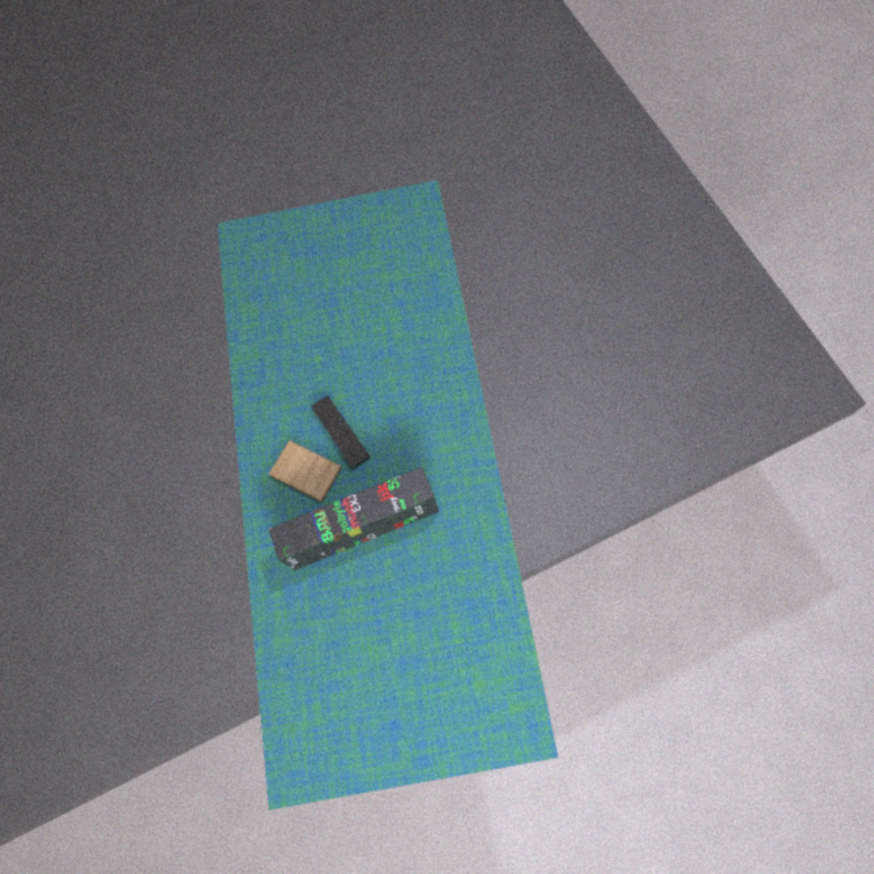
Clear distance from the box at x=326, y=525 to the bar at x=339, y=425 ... 4.1 centimeters
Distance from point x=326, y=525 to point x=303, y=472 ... 8.8 centimeters
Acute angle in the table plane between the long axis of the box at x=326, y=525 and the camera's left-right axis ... 22 deg
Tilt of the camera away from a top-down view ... 20 deg
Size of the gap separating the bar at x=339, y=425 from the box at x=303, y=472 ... 0.8 centimeters
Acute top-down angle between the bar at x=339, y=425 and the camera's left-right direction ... 55 deg
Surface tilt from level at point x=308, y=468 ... 0 deg
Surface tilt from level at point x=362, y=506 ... 0 deg
